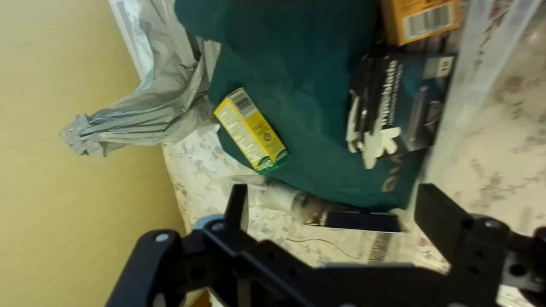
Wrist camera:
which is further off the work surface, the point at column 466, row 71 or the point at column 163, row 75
point at column 466, row 71
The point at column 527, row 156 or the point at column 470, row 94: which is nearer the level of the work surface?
point at column 527, row 156
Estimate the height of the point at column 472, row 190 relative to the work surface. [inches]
0.0
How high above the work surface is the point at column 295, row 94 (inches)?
9.8
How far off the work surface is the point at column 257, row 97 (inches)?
8.3
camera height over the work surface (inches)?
18.8
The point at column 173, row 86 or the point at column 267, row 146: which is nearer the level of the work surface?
point at column 173, row 86
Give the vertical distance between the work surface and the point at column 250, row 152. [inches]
9.2
